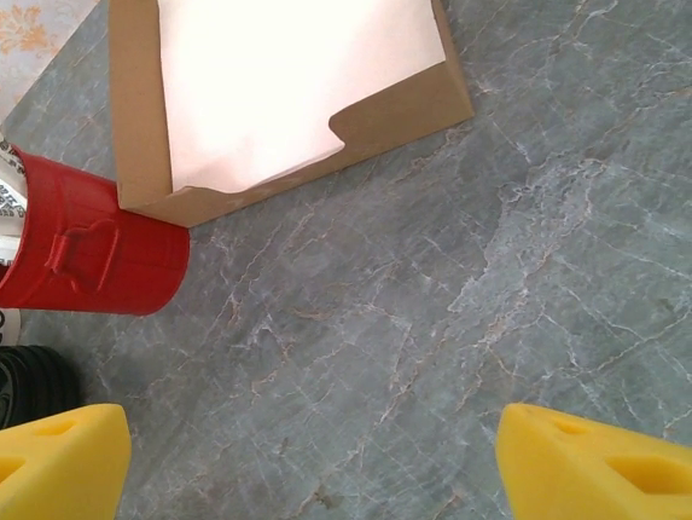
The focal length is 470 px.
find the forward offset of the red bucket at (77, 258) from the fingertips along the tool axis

161 mm along the approach axis.

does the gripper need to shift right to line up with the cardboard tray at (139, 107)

no

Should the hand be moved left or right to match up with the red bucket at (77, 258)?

Should be left.

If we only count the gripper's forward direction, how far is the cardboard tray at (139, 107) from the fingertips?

About 271 mm along the axis.

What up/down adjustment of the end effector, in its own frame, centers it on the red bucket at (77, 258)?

It's 46 mm down in the gripper's frame.

